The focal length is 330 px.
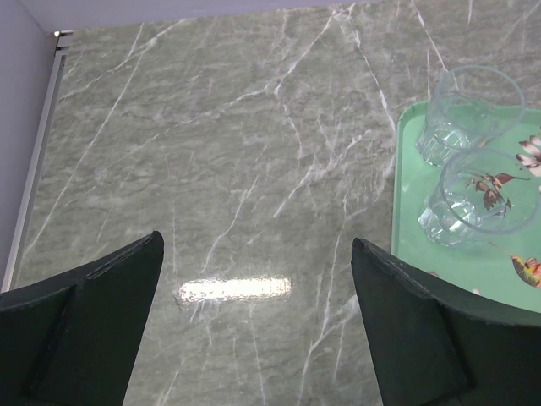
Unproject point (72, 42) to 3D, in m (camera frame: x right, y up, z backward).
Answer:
(-0.312, 0.257, -0.518)

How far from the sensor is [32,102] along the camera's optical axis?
1.616 feet

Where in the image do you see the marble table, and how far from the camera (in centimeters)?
(212, 153), 42.9 centimeters

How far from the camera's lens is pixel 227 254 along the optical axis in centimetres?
38.3

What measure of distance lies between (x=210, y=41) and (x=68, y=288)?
49.4cm

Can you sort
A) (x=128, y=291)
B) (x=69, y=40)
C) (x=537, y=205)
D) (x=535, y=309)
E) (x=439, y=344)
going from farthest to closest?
1. (x=69, y=40)
2. (x=537, y=205)
3. (x=535, y=309)
4. (x=128, y=291)
5. (x=439, y=344)

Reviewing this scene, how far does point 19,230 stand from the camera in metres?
0.428

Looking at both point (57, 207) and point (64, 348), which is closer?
point (64, 348)

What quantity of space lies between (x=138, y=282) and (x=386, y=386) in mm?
93

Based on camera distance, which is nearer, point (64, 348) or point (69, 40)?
point (64, 348)

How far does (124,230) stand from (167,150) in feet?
0.380

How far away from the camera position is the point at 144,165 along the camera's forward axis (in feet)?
1.414

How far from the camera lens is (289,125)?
0.435m

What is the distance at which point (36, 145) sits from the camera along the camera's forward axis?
475mm

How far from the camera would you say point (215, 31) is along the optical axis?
50.2 centimetres

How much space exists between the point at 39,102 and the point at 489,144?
63.7 cm

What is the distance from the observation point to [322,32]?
487 millimetres

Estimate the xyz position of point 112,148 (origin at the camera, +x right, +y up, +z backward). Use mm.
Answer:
(-212, 76, -444)
